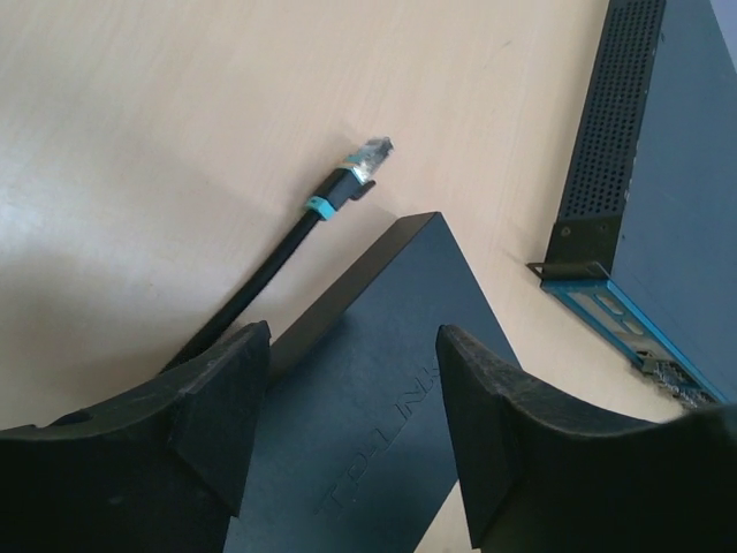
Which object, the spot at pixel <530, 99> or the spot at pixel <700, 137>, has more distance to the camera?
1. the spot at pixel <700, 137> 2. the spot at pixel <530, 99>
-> 1.
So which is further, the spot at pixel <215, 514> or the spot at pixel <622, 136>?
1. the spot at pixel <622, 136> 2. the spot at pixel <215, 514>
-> 1.
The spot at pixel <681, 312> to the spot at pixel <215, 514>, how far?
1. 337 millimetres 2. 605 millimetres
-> 1.
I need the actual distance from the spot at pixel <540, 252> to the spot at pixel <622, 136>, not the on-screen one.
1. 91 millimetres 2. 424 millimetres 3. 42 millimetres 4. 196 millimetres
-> 1.
